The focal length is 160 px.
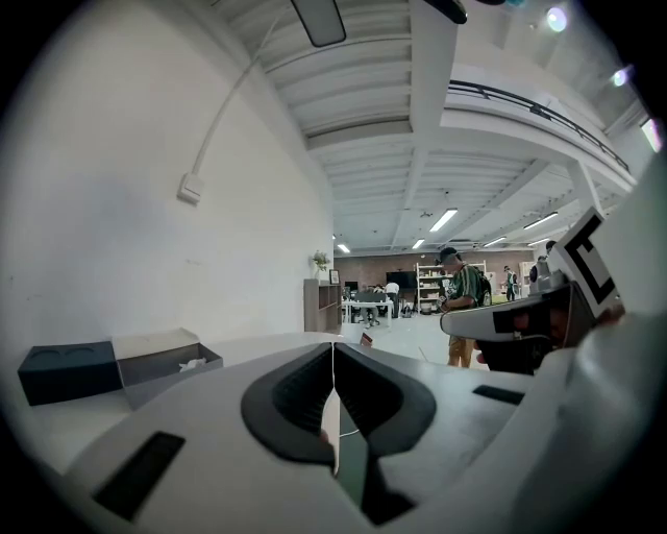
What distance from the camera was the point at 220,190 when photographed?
51.2 centimetres

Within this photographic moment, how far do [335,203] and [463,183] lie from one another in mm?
2225

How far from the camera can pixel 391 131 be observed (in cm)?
115.3

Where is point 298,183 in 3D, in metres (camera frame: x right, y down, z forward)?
(-0.258, -0.683, 1.176)

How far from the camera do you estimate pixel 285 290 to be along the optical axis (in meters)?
0.969

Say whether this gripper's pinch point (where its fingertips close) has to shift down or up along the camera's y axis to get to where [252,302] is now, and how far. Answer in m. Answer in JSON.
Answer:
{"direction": "down", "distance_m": 0.114}

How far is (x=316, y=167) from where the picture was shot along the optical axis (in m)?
1.586

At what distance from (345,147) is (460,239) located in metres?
4.769

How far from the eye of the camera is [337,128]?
126.4cm

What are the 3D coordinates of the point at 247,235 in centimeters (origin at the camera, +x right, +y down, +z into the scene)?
(-38.2, -14.9, 67.3)

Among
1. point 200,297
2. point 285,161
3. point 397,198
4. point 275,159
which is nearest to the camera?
point 200,297

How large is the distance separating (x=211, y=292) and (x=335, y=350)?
57.9 cm

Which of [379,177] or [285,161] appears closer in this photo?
[285,161]

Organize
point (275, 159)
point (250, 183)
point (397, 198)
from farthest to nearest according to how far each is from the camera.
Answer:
point (397, 198) > point (275, 159) > point (250, 183)

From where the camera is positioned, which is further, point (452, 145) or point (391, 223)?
point (391, 223)

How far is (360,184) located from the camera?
85.48 inches

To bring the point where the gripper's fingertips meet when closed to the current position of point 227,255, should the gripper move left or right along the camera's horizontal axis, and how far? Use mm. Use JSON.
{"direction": "left", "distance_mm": 417}

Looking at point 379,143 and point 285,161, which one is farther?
point 379,143

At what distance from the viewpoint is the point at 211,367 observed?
0.934 ft

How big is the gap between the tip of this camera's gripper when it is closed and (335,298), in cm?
161.6

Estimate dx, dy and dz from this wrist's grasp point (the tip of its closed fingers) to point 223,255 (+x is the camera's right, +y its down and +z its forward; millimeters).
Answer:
(-424, -102, 437)

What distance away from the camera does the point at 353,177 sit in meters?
2.031

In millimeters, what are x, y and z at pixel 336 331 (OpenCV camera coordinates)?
(60, 690, 1643)

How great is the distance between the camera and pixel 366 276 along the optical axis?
452.5cm

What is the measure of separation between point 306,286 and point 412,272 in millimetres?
4111

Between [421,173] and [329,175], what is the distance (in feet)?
4.002

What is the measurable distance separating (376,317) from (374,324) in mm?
256
